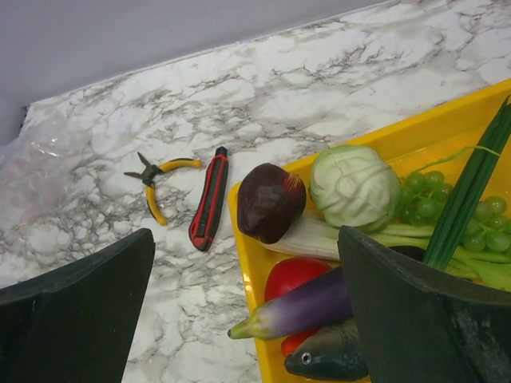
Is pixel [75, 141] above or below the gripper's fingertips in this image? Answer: above
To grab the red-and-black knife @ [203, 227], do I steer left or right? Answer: left
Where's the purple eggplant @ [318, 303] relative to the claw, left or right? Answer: right
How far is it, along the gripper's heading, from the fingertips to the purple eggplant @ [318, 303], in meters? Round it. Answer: 0.02
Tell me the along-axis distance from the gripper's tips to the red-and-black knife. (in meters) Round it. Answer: 0.17
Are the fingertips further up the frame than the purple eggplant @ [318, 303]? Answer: yes
